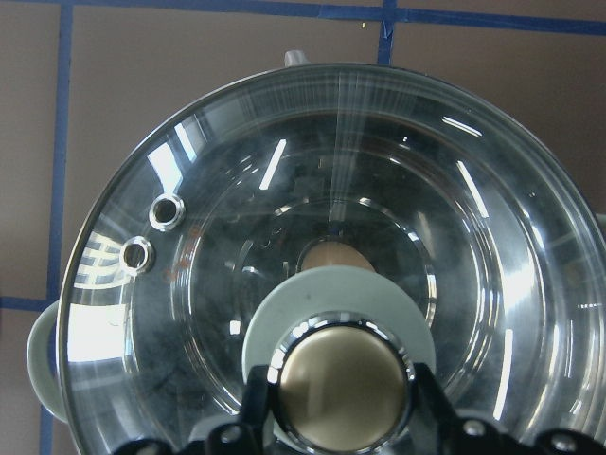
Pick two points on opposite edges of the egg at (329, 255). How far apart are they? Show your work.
Physical span ≈ 3.7 cm
Opposite edges: (305, 255), (364, 256)
Span in the image = √((364 − 305)² + (256 − 255)²) = 59 px
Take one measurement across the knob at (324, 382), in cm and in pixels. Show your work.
Physical span ≈ 4.2 cm
Opposite edges: (276, 382), (408, 382)
Span in the image = 408 − 276 = 132 px
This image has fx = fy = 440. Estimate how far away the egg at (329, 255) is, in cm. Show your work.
Distance from the camera = focal length × physical span ÷ span in the image = 440 × 3.7 ÷ 59 = 27.6 cm
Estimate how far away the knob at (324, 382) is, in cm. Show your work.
Distance from the camera = focal length × physical span ÷ span in the image = 440 × 4.2 ÷ 132 = 14.0 cm
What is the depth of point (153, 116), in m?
0.328
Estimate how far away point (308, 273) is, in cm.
16.8
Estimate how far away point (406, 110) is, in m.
0.206
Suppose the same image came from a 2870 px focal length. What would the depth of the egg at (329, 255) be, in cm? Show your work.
Distance from the camera = focal length × physical span ÷ span in the image = 2870 × 3.7 ÷ 59 = 180.0 cm
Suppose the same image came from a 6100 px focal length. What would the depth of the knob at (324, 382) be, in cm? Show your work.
Distance from the camera = focal length × physical span ÷ span in the image = 6100 × 4.2 ÷ 132 = 194.1 cm
